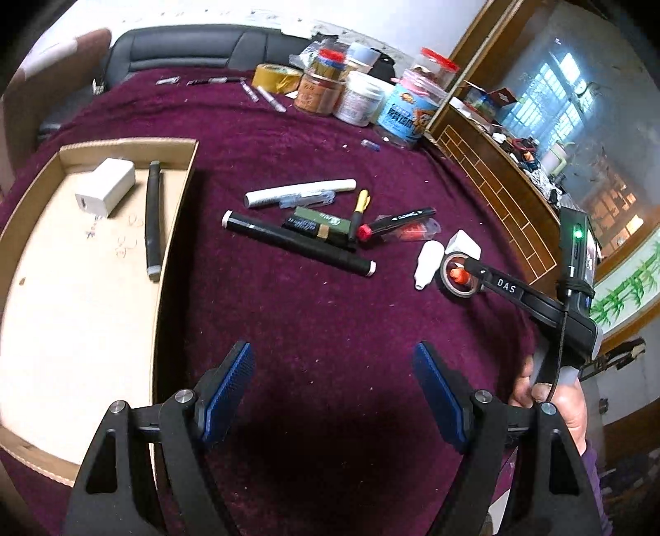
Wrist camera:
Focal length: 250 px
Query: I'm trying to figure out if point x=429, y=388 or point x=140, y=349 is closer to the camera. Which?
Result: point x=429, y=388
Query: i need the depth for point x=456, y=246
A rough figure will do.
Result: 0.30 m
Query: Find the distance between point x=283, y=128 and the camera. A rough figure will do.
Result: 0.34 m
